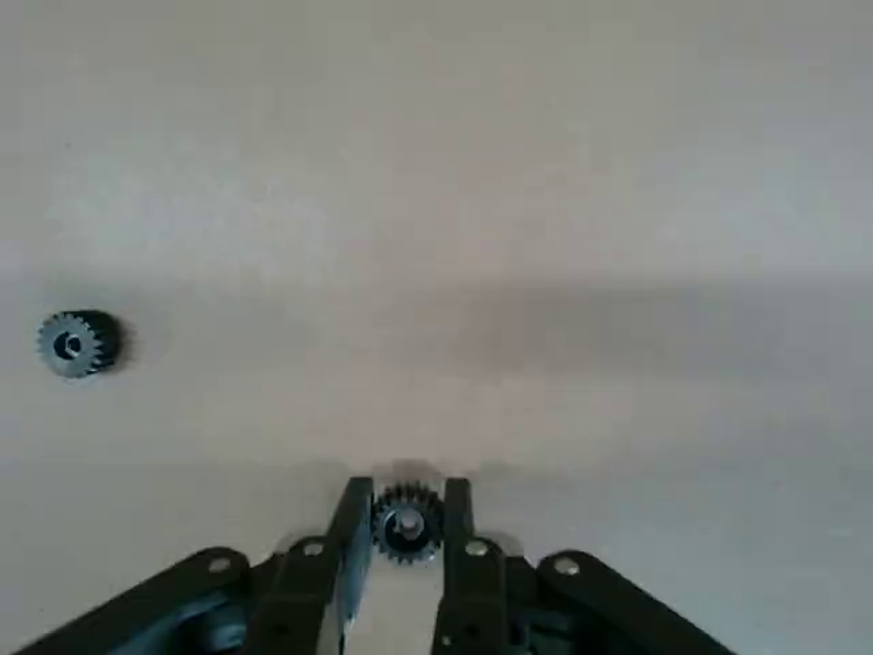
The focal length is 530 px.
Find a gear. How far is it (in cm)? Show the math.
Position in the image: (79, 341)
Edges: (79, 310), (79, 377)
Size in the image = 377 − 310 = 67 px
Actual size ≈ 2.1 cm
Distance = focal length × actual size / size in the image = 530 × 2.1 / 67 = 16.6 cm
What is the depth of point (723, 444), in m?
0.176
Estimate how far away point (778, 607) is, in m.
0.183
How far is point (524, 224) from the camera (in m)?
0.169
